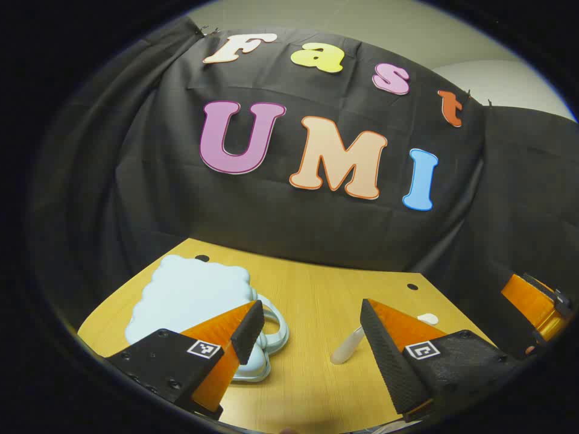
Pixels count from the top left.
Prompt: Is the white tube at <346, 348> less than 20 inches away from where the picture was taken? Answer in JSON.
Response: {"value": true}

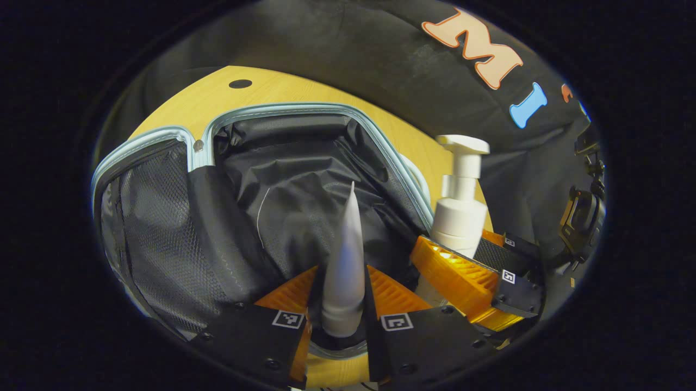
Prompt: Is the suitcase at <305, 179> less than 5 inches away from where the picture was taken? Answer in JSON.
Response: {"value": false}

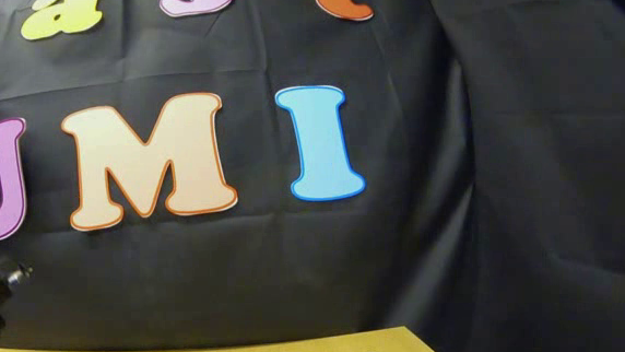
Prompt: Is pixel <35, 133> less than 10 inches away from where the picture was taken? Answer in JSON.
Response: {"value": false}

